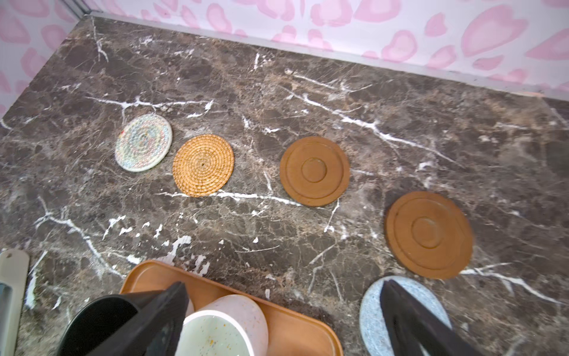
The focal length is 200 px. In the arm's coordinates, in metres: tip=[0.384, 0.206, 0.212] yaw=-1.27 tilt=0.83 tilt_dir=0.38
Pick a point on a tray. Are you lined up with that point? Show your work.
Tray: at (299, 335)
Spot straight below the gripper: (293, 269)
Gap right in the picture ≈ 0.007 m
Gap up in the picture ≈ -0.072 m
Picture right, in the arm's axes = (cos(yaw), sin(yaw)) = (cos(-1.27), sin(-1.27)) = (0.296, -0.955)
Picture up, in the arm's axes = (-sin(yaw), cos(yaw)) = (0.955, 0.296)
Move = gap right * picture right + gap up * picture up = 0.007 * (0.296, -0.955) + (-0.072) * (0.955, 0.296) = (-0.067, -0.028) m
New position = tip + move = (0.384, 0.206) + (-0.067, -0.028) = (0.317, 0.178) m
Length of the move = sqrt((-0.067)^2 + (-0.028)^2) = 0.073 m
Lined up (within 0.02 m)? 0.073 >= 0.02, so no
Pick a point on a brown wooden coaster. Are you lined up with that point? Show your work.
Brown wooden coaster: at (427, 226)
Spot straight below the gripper: (293, 269)
Gap right in the picture ≈ 0.189 m
Gap up in the picture ≈ 0.051 m
Picture right, in the arm's axes = (cos(yaw), sin(yaw)) = (cos(-1.27), sin(-1.27)) = (0.296, -0.955)
Picture up, in the arm's axes = (-sin(yaw), cos(yaw)) = (0.955, 0.296)
Move = gap right * picture right + gap up * picture up = 0.189 * (0.296, -0.955) + 0.051 * (0.955, 0.296) = (0.105, -0.165) m
New position = tip + move = (0.384, 0.206) + (0.105, -0.165) = (0.489, 0.041) m
Length of the move = sqrt(0.105^2 + (-0.165)^2) = 0.196 m
Lined up (within 0.02 m)? 0.196 >= 0.02, so no
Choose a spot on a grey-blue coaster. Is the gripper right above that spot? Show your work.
Grey-blue coaster: at (372, 322)
Spot straight below the gripper: (293, 269)
Gap right in the picture ≈ 0.099 m
Gap up in the picture ≈ -0.057 m
Picture right, in the arm's axes = (cos(yaw), sin(yaw)) = (cos(-1.27), sin(-1.27)) = (0.296, -0.955)
Picture up, in the arm's axes = (-sin(yaw), cos(yaw)) = (0.955, 0.296)
Move = gap right * picture right + gap up * picture up = 0.099 * (0.296, -0.955) + (-0.057) * (0.955, 0.296) = (-0.025, -0.111) m
New position = tip + move = (0.384, 0.206) + (-0.025, -0.111) = (0.359, 0.095) m
Length of the move = sqrt((-0.025)^2 + (-0.111)^2) = 0.114 m
Lined up (within 0.02 m)? 0.114 >= 0.02, so no
